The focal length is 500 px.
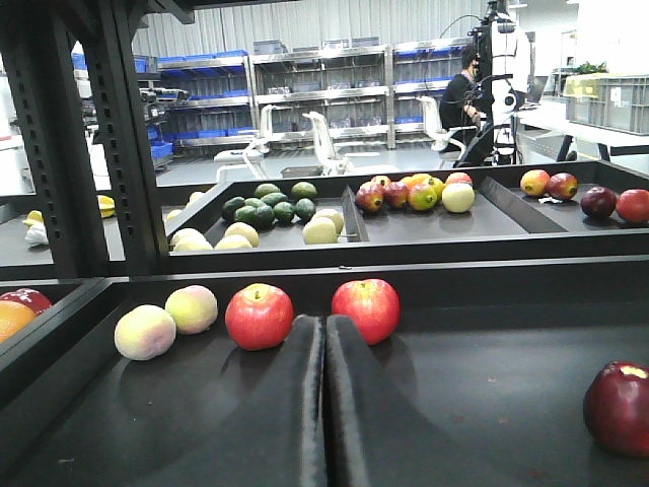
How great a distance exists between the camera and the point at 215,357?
2.355 ft

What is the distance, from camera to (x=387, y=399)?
0.268ft

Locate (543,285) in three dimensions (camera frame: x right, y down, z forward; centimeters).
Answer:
(34.8, 8.8, 79.2)

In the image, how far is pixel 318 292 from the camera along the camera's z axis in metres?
0.825

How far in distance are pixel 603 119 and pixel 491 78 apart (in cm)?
54.0

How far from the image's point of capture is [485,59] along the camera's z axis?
2.250 metres

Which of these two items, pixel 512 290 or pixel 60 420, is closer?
pixel 60 420

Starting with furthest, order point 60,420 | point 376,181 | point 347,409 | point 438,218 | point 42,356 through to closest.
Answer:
point 376,181 → point 438,218 → point 42,356 → point 60,420 → point 347,409

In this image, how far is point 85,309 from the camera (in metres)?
0.771

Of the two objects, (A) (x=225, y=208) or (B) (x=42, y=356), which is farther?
(A) (x=225, y=208)

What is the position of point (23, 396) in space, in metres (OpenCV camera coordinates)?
(-0.341, 0.191, 0.582)

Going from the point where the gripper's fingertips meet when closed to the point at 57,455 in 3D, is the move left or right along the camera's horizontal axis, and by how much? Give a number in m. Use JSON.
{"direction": "left", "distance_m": 0.283}

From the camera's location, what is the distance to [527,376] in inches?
24.37

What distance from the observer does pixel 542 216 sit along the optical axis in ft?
3.600

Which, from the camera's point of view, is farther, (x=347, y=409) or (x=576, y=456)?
(x=576, y=456)

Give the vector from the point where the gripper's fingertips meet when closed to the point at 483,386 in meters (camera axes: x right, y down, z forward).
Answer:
(0.195, 0.159, 0.488)

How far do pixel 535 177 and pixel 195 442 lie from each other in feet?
3.907

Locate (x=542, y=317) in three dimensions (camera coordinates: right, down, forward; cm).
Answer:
(33.5, 13.3, 76.5)

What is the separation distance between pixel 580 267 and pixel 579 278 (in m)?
0.019

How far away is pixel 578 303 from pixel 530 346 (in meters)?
0.167

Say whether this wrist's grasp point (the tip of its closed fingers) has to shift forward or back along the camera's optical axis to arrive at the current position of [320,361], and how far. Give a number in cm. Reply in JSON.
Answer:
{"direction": "back", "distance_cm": 2.3}

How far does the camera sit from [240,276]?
83.0 cm

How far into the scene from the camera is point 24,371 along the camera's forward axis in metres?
0.632

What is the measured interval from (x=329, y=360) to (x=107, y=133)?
80.9cm

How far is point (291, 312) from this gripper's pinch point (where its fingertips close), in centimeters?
62.1

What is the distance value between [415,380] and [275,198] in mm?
904

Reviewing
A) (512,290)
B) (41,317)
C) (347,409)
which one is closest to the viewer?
(347,409)
